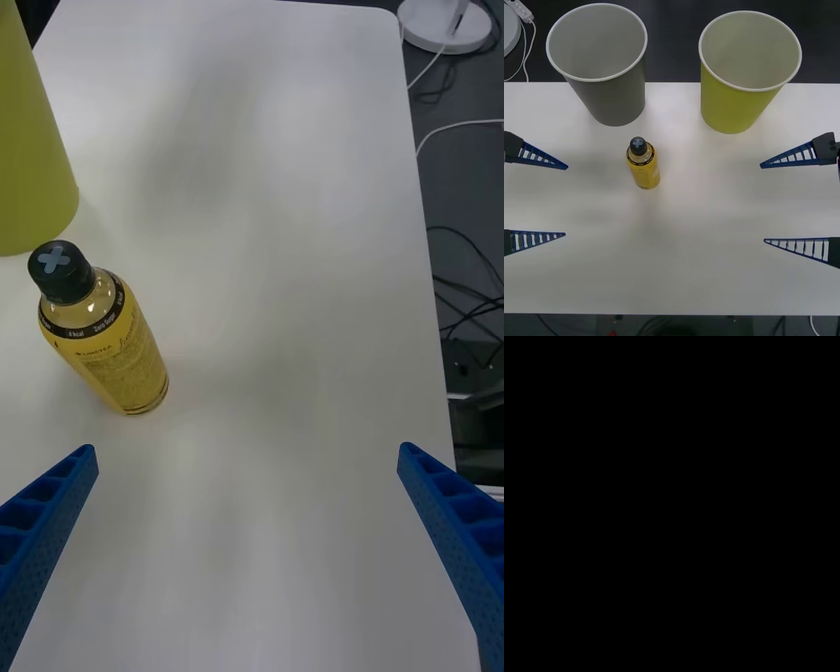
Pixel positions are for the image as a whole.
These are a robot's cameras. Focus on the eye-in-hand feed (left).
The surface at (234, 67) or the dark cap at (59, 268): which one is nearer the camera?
The dark cap at (59, 268), it seems.
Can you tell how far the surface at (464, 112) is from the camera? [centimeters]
Looks like 189 centimeters.
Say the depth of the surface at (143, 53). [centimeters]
Somewhere near 67 centimeters.
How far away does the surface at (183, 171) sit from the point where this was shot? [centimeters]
Roughly 55 centimeters from the viewpoint.
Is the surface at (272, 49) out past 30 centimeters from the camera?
yes
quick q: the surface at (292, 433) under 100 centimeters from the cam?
yes
